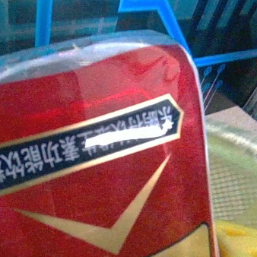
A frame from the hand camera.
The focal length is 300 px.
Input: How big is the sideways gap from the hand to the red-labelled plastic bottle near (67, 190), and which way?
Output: 5 mm left, roughly.
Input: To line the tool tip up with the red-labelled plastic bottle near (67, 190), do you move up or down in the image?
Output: Should be up.
